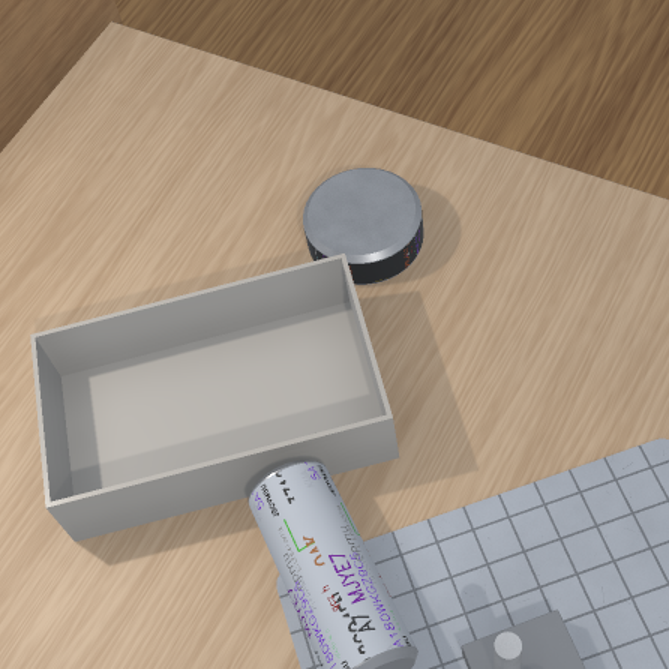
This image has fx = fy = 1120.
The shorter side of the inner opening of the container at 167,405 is 12 centimetres.
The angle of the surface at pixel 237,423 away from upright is 90°.
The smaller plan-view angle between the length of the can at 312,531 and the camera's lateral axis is 65°.
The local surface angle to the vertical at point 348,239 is 90°.
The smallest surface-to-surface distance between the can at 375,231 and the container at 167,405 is 1 centimetre.
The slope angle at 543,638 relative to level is 0°.
